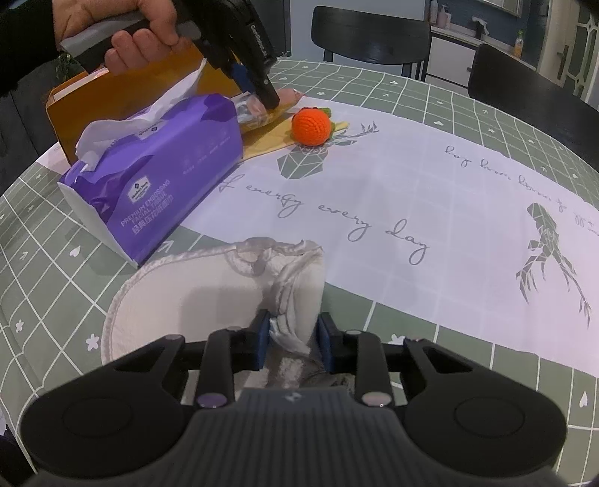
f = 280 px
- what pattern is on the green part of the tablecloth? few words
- white grid lines with small hearts and flowers
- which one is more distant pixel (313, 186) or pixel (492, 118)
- pixel (492, 118)
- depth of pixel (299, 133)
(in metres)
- 0.28 metres
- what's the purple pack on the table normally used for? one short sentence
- It holds tissues that you pull out for wiping or blowing your nose.
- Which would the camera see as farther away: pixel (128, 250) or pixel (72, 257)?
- pixel (72, 257)
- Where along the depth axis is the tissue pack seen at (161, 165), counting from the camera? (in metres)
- 0.20 metres
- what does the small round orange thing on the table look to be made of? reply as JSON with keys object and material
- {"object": "small round orange thing", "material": "crocheted yarn"}
